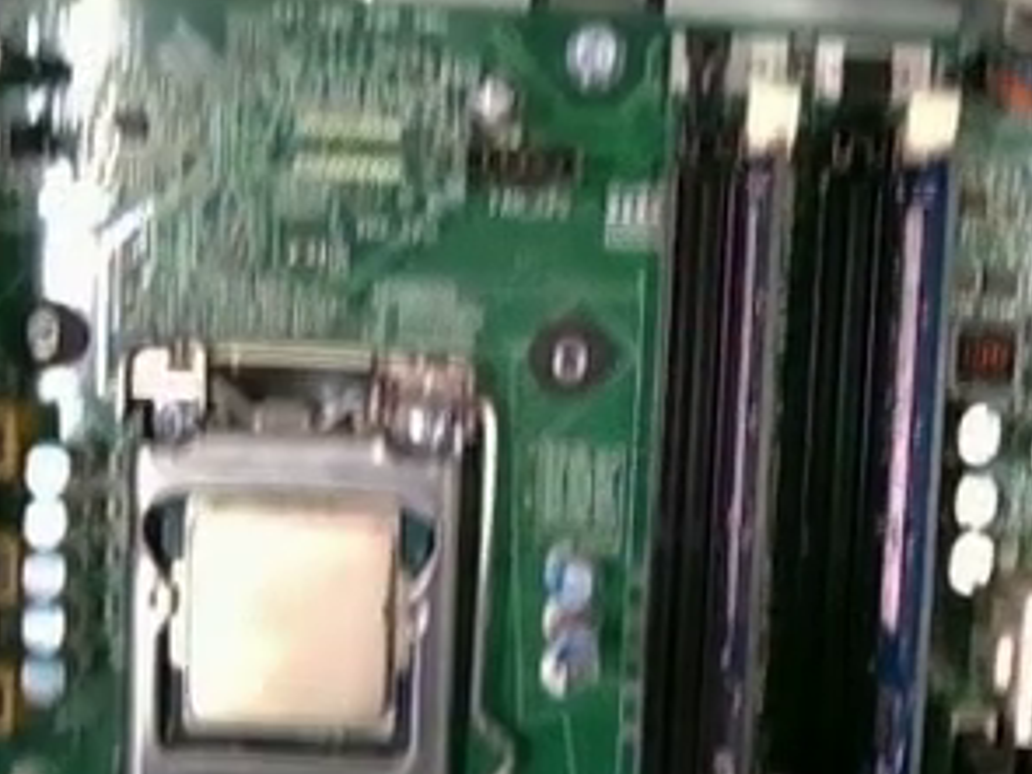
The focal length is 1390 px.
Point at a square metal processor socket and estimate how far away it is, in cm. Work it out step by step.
Pixel: (292, 618)
Endpoints: (283, 499), (283, 737)
Span in pixels = 737 - 499 = 238 px
True span ~ 3.5 cm
Depth = focal length * true span / span in pixels = 1390 * 3.5 / 238 = 20.4 cm
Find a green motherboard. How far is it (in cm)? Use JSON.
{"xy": [379, 159], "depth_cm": 19.8}
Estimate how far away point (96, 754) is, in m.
0.202
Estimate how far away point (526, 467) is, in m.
0.201
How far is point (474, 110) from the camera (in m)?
0.198
